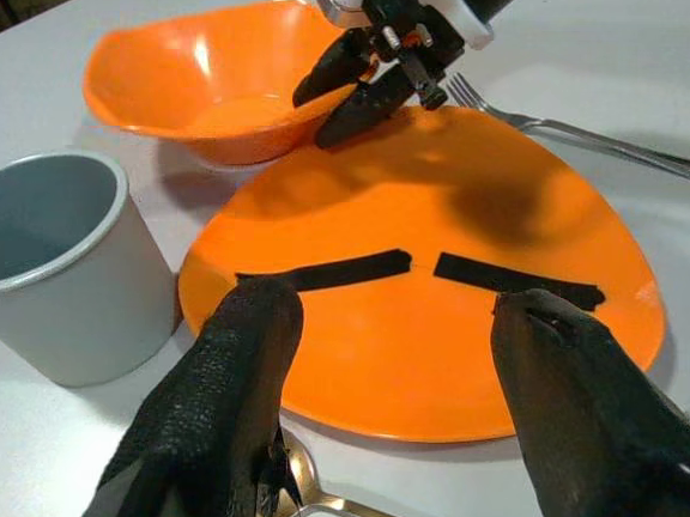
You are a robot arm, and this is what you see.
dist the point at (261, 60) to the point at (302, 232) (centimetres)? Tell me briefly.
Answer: Measured point to point, the point at (261, 60) and the point at (302, 232) are 17.3cm apart.
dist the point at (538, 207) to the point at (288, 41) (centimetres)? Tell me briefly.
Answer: Measured point to point, the point at (538, 207) and the point at (288, 41) are 22.5cm apart.
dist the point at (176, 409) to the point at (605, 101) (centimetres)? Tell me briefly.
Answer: Measured point to point, the point at (176, 409) and the point at (605, 101) are 39.3cm apart.
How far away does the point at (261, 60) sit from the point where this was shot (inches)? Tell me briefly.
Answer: In camera coordinates, the point at (261, 60) has a depth of 15.1in.
